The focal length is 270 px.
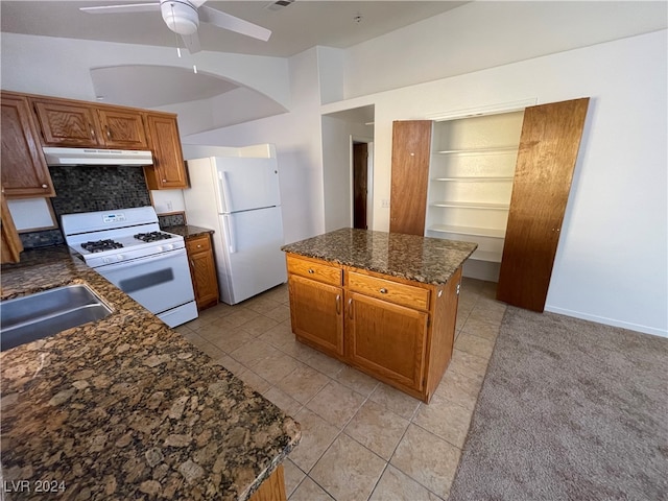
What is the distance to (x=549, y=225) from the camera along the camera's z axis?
2.56m

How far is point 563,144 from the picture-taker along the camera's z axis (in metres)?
2.35

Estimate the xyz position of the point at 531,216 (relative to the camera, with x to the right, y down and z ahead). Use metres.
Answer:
(1.90, -0.33, 2.64)

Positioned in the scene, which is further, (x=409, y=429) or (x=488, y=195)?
(x=488, y=195)

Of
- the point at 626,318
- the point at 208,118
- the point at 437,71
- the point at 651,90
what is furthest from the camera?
the point at 208,118

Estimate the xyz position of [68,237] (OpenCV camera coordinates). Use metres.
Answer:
(-2.37, -0.12, 2.45)

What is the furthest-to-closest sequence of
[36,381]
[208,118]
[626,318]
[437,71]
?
[208,118] → [437,71] → [626,318] → [36,381]

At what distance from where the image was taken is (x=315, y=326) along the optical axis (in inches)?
85.8

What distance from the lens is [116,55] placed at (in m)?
2.62

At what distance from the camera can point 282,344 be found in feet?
8.03

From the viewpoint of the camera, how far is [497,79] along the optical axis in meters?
2.64

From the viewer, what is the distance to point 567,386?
1.88 m

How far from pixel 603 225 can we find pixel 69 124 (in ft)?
15.2

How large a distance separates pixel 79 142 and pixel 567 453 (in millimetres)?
3969

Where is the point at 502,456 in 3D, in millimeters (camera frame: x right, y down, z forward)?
(890, 1088, 1449)

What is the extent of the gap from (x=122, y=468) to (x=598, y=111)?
3.53 m

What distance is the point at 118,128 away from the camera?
2467 mm

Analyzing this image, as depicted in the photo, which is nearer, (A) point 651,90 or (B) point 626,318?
(A) point 651,90

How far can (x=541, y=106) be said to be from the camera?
7.86 feet

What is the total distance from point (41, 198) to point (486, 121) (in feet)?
14.7

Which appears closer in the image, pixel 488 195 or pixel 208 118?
pixel 488 195

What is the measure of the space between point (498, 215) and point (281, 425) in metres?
3.59

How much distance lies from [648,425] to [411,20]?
411cm
